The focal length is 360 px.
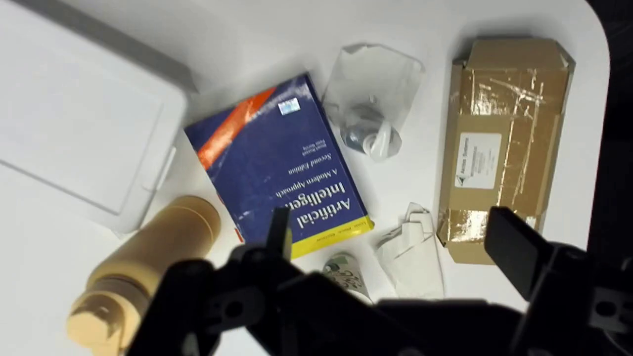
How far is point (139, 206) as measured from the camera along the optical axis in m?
0.51

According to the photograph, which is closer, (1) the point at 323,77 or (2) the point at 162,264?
(2) the point at 162,264

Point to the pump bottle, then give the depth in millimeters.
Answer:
[358, 133], 472 millimeters

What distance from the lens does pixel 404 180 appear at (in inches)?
21.72

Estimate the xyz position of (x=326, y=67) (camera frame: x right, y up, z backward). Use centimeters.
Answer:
(1.0, 15.6, -50.5)

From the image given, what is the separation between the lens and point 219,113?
48.7cm

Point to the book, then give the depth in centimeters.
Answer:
[277,147], 49.4 centimeters

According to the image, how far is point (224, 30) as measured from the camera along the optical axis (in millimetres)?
495

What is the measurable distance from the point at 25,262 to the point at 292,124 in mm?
533

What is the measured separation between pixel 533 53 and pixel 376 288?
0.41m

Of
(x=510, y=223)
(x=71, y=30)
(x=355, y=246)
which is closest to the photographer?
(x=510, y=223)

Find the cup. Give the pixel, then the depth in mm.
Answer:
(344,271), 532 mm

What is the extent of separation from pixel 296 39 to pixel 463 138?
0.26 m

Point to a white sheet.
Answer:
(414, 262)

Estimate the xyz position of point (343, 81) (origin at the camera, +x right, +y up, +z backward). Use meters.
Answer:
(0.034, 0.137, -0.509)

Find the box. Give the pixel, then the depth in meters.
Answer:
(510, 147), 0.468 meters

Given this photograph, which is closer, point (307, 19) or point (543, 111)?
point (543, 111)

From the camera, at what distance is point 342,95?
51.5cm

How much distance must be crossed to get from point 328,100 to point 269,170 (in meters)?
0.13

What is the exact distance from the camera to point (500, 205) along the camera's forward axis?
0.50 m

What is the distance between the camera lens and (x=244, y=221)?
527 millimetres

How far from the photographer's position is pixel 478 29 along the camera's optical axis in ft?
1.59
